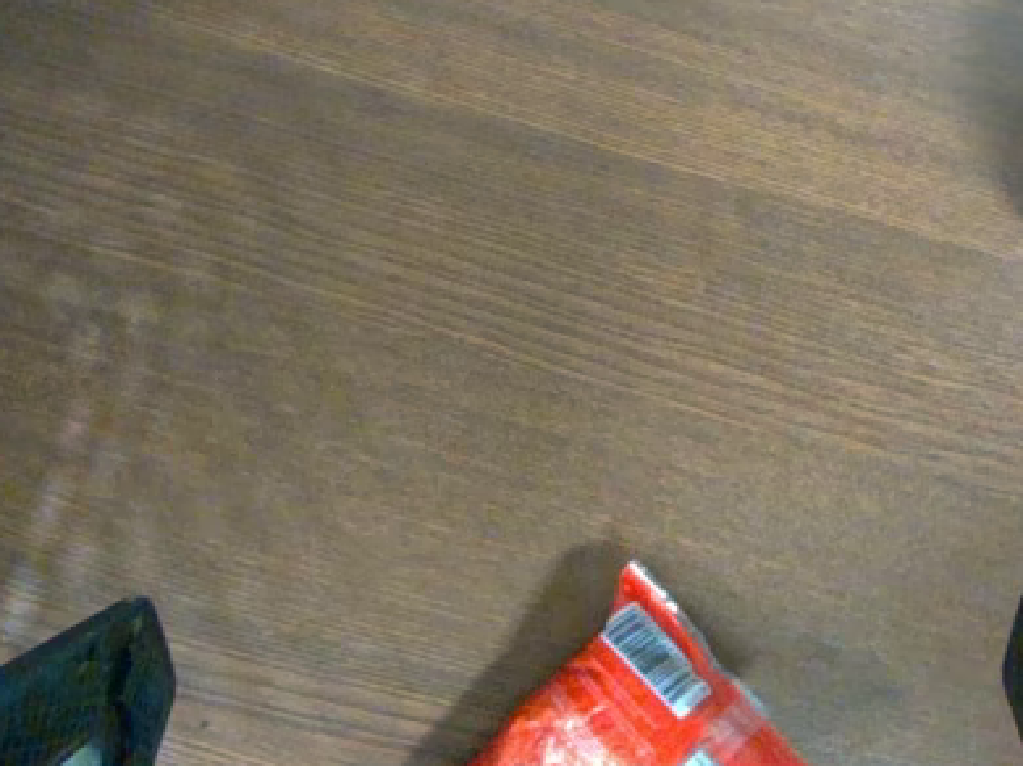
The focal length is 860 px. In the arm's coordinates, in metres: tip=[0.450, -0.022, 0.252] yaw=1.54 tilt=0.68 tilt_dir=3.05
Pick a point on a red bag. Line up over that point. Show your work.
Red bag: at (641, 733)
Going straight down, the gripper lands at: (560, 563)
Error right in the image: about 0.029 m
Error up in the image: about -0.057 m
Image right, in the arm's axes = (cos(yaw), sin(yaw)) = (cos(1.54), sin(1.54)) = (0.031, 1.000)
Image up, in the arm's axes = (-sin(yaw), cos(yaw)) = (-1.000, 0.031)
Move = error right * image right + error up * image up = 0.029 * (0.031, 1.000) + (-0.057) * (-1.000, 0.031) = (0.058, 0.027) m
Goal = tip + move = (0.450, -0.022) + (0.058, 0.027) = (0.508, 0.005) m
Length of the move = sqrt(0.058^2 + 0.027^2) = 0.064 m
Lined up already (within 0.02 m)? 0.064 >= 0.02, so no
